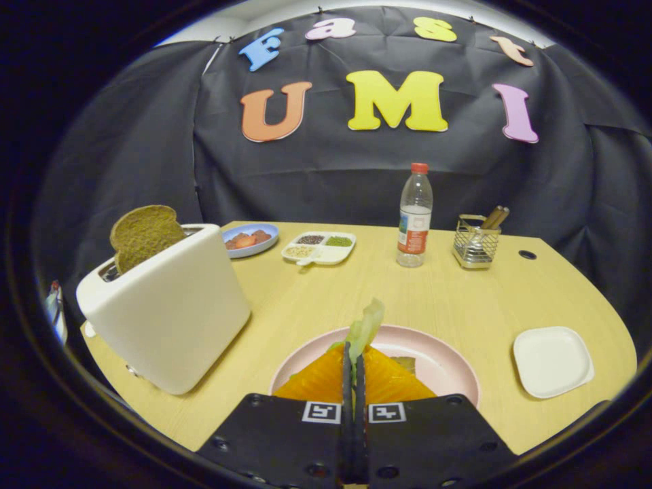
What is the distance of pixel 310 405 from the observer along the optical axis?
0.063 m

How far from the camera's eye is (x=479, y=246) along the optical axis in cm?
38.1

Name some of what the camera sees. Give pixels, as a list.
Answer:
- toaster (170, 316)

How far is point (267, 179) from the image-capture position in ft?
2.677

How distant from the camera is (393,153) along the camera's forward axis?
2.206ft

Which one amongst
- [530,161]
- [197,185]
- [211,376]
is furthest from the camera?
[197,185]

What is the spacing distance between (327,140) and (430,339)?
76.2 cm

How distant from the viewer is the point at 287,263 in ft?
1.609

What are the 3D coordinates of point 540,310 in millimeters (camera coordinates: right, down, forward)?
(365, 134, 219)

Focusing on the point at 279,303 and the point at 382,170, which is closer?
the point at 279,303

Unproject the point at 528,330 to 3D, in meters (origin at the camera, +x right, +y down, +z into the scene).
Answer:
(0.284, 0.145, 0.185)

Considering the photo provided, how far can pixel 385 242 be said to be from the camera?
56.3 centimetres

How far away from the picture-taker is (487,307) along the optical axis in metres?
0.273

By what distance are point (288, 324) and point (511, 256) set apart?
54.7 cm

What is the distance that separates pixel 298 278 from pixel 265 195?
54.9 cm

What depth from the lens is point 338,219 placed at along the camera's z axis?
81.6cm

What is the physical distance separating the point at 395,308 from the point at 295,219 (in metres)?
0.630

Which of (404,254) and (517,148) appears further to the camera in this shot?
(517,148)
